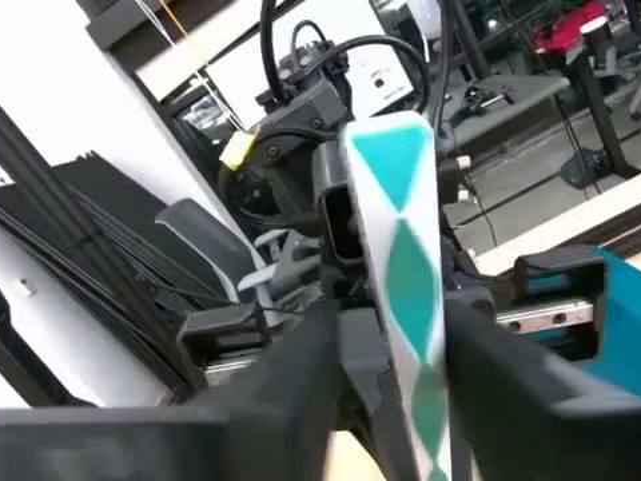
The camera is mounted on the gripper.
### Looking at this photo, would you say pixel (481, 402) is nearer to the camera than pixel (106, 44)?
yes

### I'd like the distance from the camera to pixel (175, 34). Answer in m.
3.12 m

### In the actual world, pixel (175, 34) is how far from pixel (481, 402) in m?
3.54 m

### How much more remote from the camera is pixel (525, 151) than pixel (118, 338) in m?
0.44 m

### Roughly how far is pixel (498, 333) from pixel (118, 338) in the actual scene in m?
3.15 m

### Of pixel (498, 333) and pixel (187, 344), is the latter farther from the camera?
yes

